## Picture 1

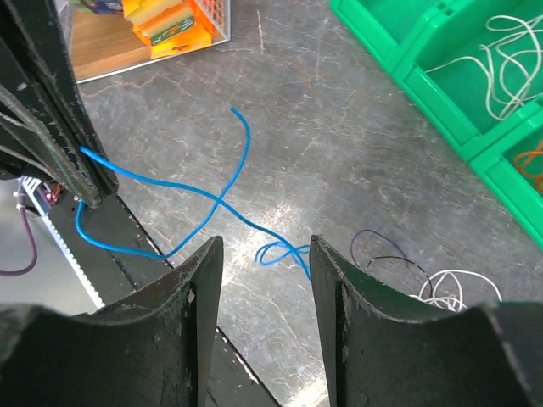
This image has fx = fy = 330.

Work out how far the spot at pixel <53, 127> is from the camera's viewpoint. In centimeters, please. Approximately 11.7 cm.
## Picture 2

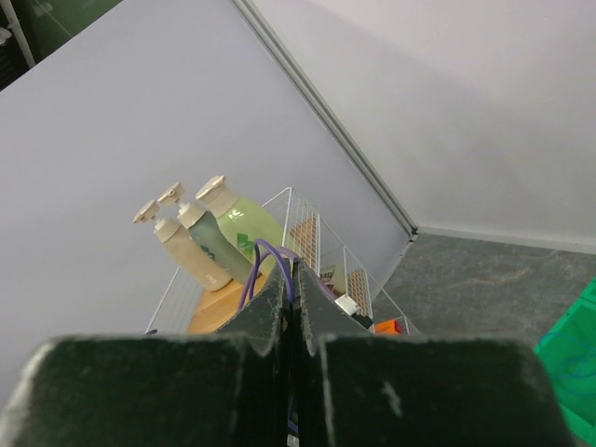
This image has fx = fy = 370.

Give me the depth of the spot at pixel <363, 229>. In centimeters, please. It's roughly 107.5 cm from the lens.
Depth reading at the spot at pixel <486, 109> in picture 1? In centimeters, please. Estimated at 33.8 cm.
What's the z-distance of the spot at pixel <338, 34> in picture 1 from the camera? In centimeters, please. It's about 41.2 cm away.
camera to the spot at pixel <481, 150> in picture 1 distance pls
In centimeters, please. Close to 30.2 cm.
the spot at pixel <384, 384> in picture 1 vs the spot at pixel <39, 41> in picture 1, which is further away The spot at pixel <39, 41> in picture 1 lies farther out.
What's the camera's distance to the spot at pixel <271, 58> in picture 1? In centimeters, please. Maybe 43.9 cm.
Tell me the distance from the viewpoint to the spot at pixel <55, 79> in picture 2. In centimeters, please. I'd estimate 69.2 cm.
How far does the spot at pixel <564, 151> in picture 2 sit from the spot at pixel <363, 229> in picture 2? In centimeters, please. Somewhere around 54.3 cm.
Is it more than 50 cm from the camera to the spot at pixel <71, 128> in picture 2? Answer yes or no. Yes
